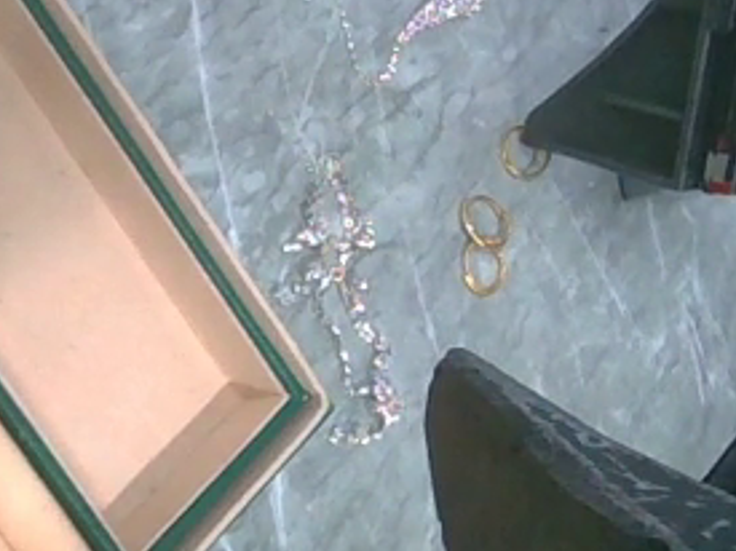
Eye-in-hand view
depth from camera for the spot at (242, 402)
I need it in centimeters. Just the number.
30.1
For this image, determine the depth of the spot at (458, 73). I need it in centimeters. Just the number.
44.8
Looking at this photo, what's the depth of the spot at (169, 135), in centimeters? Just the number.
35.6
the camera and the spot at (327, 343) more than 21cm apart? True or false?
true
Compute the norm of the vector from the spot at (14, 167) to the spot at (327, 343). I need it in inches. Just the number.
5.6
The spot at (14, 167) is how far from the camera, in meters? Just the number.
0.276
